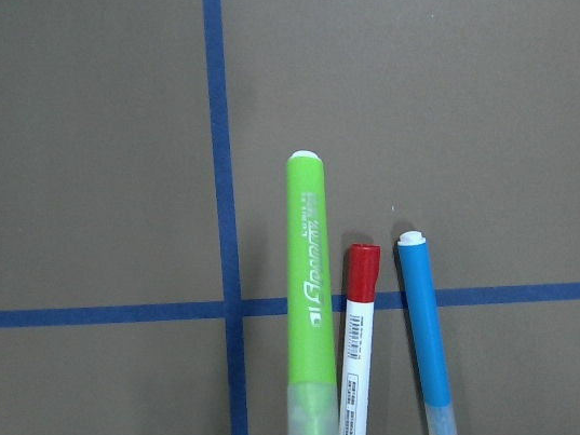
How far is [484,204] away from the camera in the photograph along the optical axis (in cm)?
28.7

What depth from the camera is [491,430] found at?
0.299 meters

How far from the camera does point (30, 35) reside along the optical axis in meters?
0.272

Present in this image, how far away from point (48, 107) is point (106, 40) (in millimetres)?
50

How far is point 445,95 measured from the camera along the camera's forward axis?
282mm

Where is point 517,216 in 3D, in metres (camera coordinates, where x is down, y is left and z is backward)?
(-0.001, -0.129, -0.288)

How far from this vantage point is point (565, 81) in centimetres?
28.3

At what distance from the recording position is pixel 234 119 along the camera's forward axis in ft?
0.916

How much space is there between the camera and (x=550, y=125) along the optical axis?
0.285 m

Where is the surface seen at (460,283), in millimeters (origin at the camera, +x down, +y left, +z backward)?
(38, -98, -291)

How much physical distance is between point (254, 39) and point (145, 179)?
0.100 metres

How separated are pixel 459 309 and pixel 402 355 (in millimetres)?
43

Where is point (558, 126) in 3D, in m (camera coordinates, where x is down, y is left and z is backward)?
(-0.051, -0.151, -0.285)

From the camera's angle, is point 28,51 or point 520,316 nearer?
point 28,51

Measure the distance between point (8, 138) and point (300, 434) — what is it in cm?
23.7

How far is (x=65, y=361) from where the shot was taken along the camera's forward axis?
288 mm

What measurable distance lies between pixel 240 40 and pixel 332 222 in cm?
11.5

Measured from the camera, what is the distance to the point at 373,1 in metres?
0.276

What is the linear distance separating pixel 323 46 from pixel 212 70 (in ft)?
0.209
